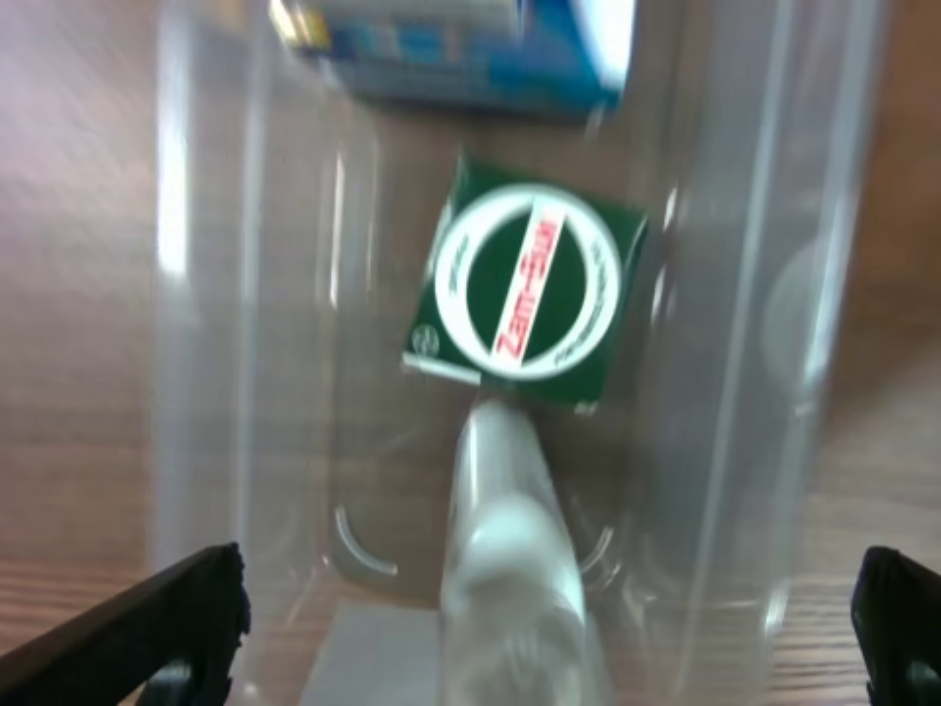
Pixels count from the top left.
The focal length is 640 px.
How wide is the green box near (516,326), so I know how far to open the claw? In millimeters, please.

60 mm.

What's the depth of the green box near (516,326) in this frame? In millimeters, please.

195 mm.

